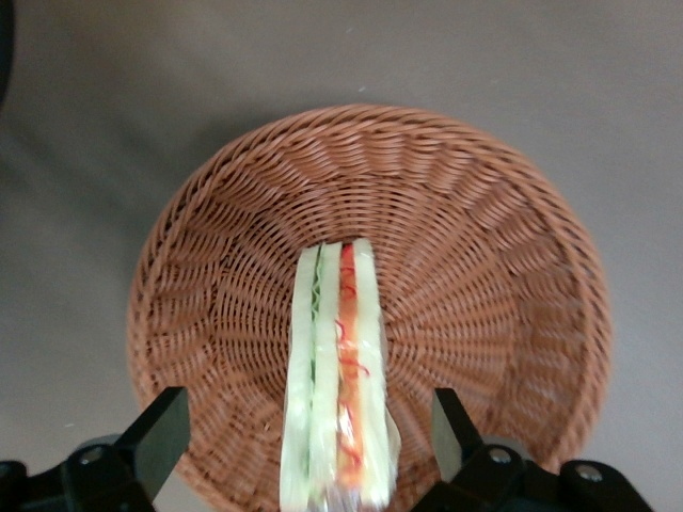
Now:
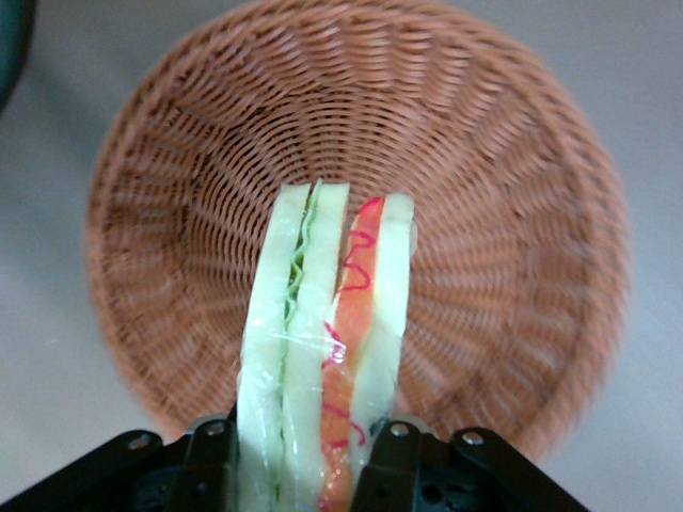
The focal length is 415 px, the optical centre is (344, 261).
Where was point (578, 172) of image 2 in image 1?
[563, 243]
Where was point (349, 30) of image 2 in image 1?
[370, 137]
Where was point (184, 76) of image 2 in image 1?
[226, 178]
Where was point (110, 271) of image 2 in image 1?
[150, 355]
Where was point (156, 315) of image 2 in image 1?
[189, 390]
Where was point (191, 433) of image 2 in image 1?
on the gripper
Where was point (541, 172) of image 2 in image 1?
[530, 241]
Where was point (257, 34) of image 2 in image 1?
[293, 143]
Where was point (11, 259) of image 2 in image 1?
[25, 347]
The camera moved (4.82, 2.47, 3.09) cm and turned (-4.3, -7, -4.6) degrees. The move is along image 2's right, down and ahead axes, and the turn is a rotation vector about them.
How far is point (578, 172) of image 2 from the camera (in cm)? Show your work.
Match in image 1: (563, 243)
Lens distortion: small
Corrected for the turn = (563, 243) rotated by (4.3, 7, 4.6) degrees = (636, 230)
Parallax in x = 636 - 578 = 58 px
Pixels from centre = 636 - 344 = 292 px
Depth = (focal length * move right - pixels from centre * move ahead) / parallax = (415 * 4.82 - 292 * 3.09) / 58 = (2000.3 - 902.28) / 58 = 1098.02 / 58 = 18.9 cm
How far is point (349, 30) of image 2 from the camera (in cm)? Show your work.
Match in image 1: (370, 137)
Lens distortion: small
Corrected for the turn = (370, 137) rotated by (4.3, 7, 4.6) degrees = (435, 104)
Parallax in x = 435 - 349 = 86 px
Pixels from centre = 435 - 344 = 91 px
Depth = (focal length * move right - pixels from centre * move ahead) / parallax = (415 * 4.82 - 91 * 3.09) / 86 = (2000.3 - 281.19) / 86 = 1719.11 / 86 = 20.0 cm
